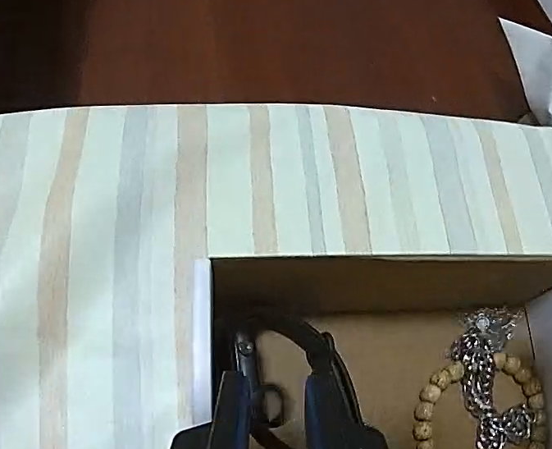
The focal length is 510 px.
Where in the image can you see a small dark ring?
(272, 403)

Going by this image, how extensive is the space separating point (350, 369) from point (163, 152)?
0.470 ft

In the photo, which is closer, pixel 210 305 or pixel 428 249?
pixel 210 305

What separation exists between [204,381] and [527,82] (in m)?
0.779

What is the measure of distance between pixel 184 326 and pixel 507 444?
171 millimetres

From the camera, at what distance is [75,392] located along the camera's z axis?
0.202 metres

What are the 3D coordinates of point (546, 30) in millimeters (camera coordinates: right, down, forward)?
(622, -454, 980)

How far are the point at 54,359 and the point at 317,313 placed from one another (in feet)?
0.400

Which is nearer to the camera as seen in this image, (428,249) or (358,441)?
(358,441)

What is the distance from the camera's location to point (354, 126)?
0.930ft

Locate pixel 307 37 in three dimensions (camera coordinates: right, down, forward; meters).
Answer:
(0.060, -0.362, 0.925)

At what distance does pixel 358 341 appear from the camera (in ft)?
0.754

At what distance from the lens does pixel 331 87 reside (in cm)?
87.9

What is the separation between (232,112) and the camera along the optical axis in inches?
10.75

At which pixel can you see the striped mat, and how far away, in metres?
[6,272], 0.215 metres

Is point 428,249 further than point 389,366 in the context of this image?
Yes

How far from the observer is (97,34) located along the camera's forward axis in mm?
861

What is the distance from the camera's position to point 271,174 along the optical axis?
0.262 metres

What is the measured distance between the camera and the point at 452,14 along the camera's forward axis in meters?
1.034
